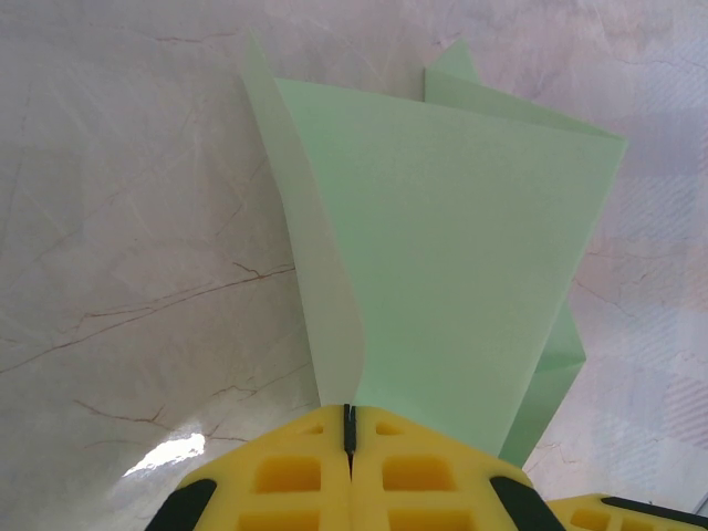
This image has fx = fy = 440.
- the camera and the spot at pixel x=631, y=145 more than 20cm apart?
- Yep.
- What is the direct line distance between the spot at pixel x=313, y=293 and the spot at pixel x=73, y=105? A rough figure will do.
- 6cm.
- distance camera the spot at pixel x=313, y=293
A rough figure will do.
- 11cm.
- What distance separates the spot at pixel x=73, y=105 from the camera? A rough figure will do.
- 8cm.
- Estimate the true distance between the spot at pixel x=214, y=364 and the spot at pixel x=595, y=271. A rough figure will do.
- 21cm.
